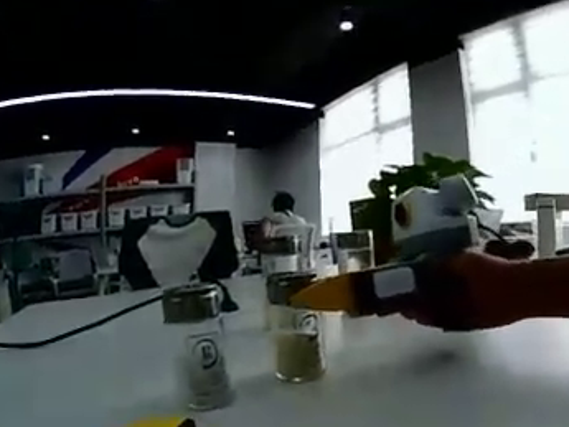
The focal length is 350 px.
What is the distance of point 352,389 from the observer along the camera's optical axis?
0.231 meters

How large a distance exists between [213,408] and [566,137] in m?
2.580

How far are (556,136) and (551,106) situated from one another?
0.778 ft

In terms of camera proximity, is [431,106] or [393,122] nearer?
[431,106]

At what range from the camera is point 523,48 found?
2051mm

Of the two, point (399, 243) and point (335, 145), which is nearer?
point (399, 243)

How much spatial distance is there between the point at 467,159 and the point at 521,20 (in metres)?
1.341

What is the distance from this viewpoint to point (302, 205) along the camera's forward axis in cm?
490.3

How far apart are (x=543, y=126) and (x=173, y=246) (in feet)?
8.013

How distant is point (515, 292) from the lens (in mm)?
233

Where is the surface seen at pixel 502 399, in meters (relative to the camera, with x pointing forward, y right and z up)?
(0.168, 0.137, -0.121)

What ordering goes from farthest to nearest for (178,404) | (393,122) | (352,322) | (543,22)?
(393,122) → (543,22) → (352,322) → (178,404)

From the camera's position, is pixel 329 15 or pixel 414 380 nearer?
pixel 414 380

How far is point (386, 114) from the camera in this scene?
3.483m

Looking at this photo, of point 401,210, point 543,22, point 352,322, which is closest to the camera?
point 401,210

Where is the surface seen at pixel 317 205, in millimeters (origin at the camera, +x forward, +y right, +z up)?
(4566, 431, 107)

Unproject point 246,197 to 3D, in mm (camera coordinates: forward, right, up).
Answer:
(5479, -605, 266)

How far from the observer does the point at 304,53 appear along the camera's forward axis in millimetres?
3600

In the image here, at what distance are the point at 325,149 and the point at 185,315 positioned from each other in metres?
4.399

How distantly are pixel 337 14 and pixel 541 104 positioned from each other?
197.1cm

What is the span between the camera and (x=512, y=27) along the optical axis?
2.131 m

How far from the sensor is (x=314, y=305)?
0.812 feet

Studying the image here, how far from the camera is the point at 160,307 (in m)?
0.695
